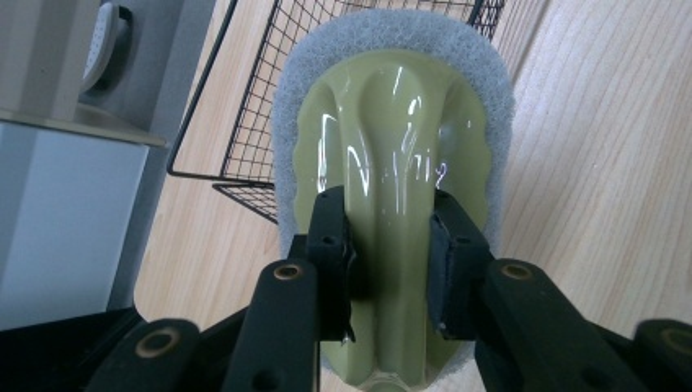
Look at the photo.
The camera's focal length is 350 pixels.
farthest of pixel (59, 368) and pixel (573, 89): pixel (59, 368)
the green-handled scrubber at (392, 164) camera range: 0.084 meters
